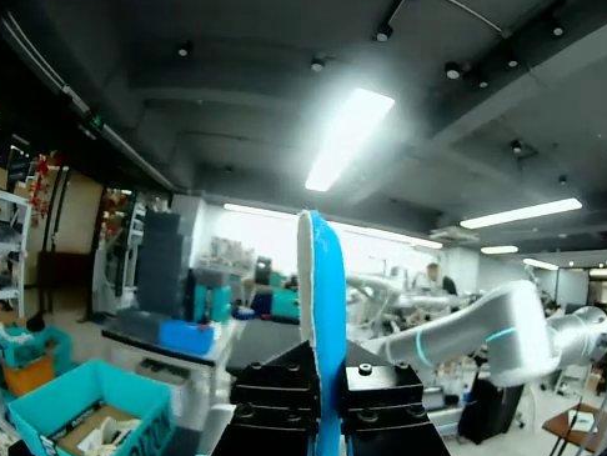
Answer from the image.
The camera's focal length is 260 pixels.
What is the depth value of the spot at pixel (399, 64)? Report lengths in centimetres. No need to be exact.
187 centimetres

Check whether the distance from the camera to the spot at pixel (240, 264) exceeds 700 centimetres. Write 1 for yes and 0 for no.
0

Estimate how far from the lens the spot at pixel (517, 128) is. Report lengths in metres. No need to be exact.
1.98 metres

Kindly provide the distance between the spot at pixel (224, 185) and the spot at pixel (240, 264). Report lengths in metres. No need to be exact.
1.54 metres

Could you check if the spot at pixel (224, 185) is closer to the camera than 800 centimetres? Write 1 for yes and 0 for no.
1

